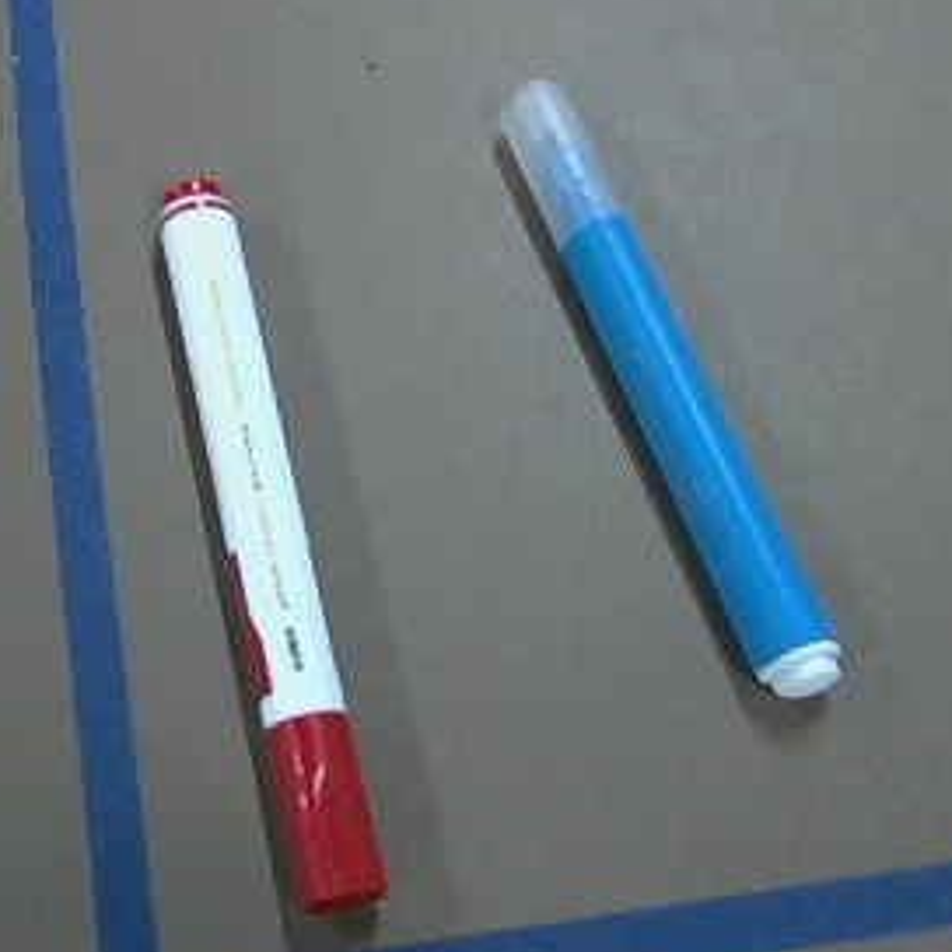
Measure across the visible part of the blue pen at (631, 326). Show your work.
Physical size: about 13.3 cm
Edges: (518, 97), (813, 693)
Apparent size = sqrt((813 - 518)^2 + (693 - 97)^2) = 665 px
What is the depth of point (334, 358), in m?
0.32
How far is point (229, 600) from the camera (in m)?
0.30
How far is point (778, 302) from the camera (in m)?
0.32
